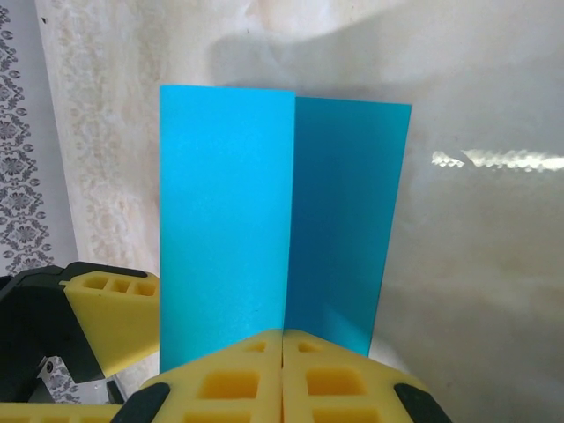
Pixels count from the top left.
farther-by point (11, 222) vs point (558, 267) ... 0.53 m.
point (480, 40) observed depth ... 0.06 m.
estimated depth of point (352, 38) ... 0.09 m.
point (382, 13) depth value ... 0.08 m.
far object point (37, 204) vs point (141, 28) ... Point (37, 204).
